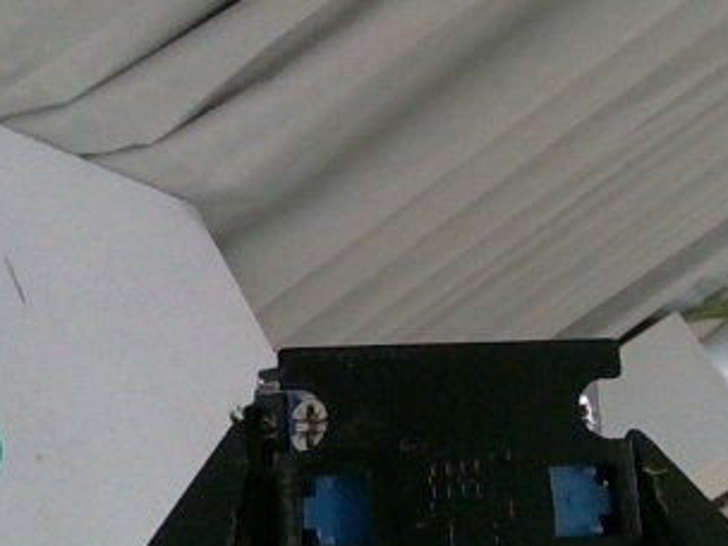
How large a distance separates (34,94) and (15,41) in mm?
69

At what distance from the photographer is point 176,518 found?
0.266ft

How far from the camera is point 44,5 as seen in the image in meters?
0.64

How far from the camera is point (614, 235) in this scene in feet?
5.55

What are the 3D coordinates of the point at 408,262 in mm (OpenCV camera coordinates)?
(59, -15, 1298)

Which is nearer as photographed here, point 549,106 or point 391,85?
point 391,85

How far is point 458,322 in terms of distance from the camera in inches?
65.63

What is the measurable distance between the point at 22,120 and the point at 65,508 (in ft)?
1.12

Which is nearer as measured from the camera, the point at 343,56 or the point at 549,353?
the point at 549,353

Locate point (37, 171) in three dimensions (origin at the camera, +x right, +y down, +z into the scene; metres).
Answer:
(-0.269, -0.084, 0.775)

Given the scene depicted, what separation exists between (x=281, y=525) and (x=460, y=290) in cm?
143.3

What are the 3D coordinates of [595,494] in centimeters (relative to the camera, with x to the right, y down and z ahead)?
(2.1, 2.0, 8.8)

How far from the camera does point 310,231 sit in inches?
43.08

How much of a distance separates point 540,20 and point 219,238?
434mm

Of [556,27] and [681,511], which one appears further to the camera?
[556,27]

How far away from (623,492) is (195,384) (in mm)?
738

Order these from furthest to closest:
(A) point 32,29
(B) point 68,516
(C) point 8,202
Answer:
(C) point 8,202
(A) point 32,29
(B) point 68,516

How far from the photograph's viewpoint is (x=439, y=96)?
3.359ft

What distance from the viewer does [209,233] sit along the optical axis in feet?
3.60

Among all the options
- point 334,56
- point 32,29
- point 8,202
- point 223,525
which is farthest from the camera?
point 334,56

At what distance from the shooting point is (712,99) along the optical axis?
52.59 inches

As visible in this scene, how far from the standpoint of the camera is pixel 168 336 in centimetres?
81.3

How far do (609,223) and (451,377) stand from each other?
157.1 cm
